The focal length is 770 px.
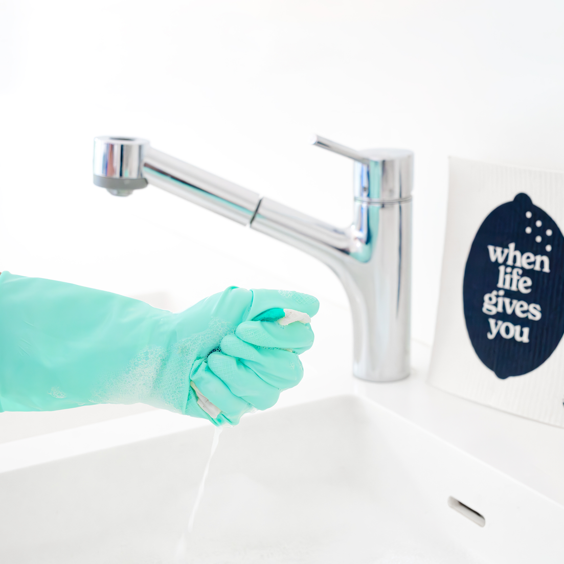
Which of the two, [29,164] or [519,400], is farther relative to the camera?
[29,164]

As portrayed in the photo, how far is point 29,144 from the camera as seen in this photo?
2.02m

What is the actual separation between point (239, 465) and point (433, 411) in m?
0.21

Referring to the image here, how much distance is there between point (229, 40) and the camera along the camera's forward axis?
120 centimetres

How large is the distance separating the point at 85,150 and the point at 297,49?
2.88 feet

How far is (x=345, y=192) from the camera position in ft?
3.42

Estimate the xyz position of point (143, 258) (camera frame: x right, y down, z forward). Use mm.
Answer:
(-239, -41, 1327)

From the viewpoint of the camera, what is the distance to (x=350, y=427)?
822 mm

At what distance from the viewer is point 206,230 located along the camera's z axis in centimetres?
138

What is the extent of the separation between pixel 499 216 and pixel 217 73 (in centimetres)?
64

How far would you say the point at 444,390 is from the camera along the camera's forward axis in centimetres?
82

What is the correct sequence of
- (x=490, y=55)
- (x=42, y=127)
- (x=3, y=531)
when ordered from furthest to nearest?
(x=42, y=127) > (x=490, y=55) > (x=3, y=531)

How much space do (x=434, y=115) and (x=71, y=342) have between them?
0.50 metres

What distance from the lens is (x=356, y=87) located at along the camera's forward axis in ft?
3.21

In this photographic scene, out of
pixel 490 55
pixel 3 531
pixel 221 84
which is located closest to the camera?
pixel 3 531

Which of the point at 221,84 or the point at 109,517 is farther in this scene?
the point at 221,84

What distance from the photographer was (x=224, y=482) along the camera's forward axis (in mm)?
769

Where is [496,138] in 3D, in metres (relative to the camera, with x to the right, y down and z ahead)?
(0.22, -0.15, 0.80)

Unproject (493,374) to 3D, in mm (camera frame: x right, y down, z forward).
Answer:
(214, 93, 783)

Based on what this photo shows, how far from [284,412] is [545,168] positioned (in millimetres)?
353

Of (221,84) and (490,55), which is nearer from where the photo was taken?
(490,55)

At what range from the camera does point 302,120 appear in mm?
1083

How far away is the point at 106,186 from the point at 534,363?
447 millimetres
